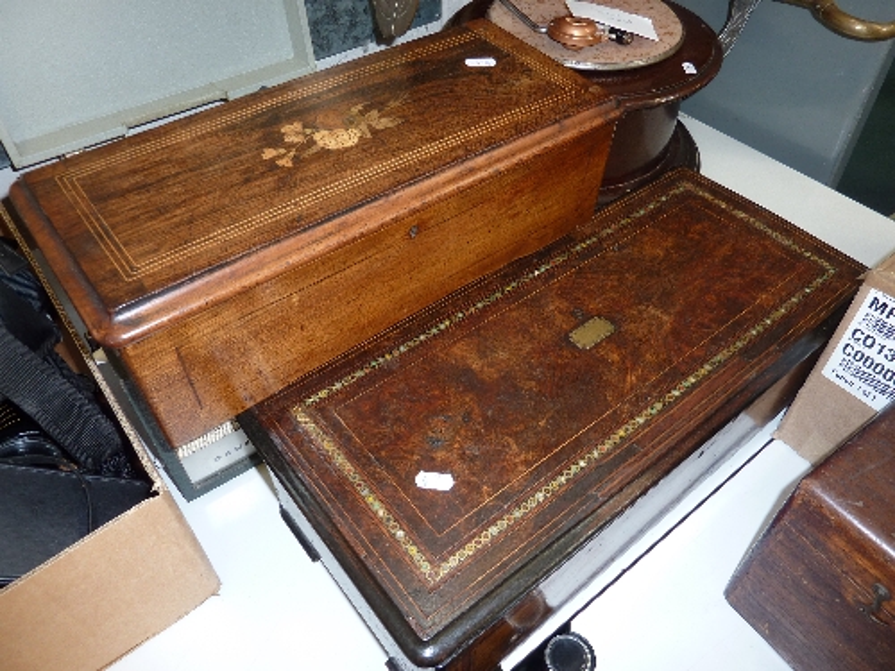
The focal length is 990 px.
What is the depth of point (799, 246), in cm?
92.9
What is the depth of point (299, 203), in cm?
74.8
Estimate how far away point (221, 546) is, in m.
0.877
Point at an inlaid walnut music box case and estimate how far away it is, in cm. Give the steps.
Position in the image: (312, 215)
Edge pixels: (76, 306), (613, 102)
Apparent span = sqrt((613 - 76)^2 + (306 - 102)^2) = 574 px
True span ≈ 45.0 cm
Distance from the camera = focal length * true span / apparent span = 990 * 45.0 / 574 = 77.6 cm
